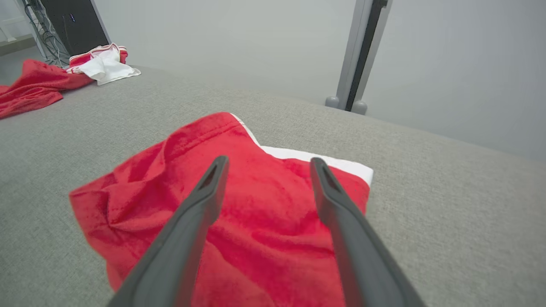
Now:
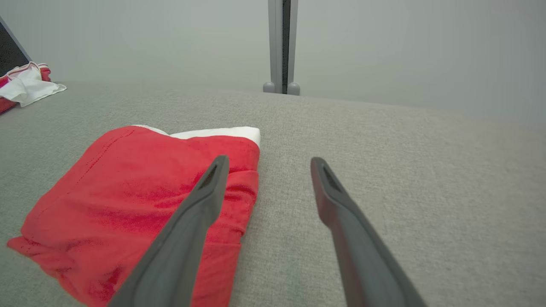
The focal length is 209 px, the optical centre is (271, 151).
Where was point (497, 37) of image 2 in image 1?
out of view
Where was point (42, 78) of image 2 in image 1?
[120, 60]
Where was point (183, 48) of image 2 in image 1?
[252, 50]
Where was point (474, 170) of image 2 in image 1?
out of view
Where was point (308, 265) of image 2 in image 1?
out of view
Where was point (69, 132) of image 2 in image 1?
[140, 120]
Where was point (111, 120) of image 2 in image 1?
[183, 115]
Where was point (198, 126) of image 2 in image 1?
[273, 138]
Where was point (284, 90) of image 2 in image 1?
[348, 107]
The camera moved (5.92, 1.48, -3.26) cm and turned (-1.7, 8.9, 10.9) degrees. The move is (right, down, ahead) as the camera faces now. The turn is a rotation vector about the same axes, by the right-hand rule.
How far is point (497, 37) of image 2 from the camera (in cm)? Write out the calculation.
In image 1: out of view, so can't triangulate
Depth by eye ≈ 44.4 cm
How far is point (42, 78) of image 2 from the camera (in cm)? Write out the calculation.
In image 1: (120, 60)
Lens distortion: too large to triangulate
Depth by eye ≈ 44.4 cm
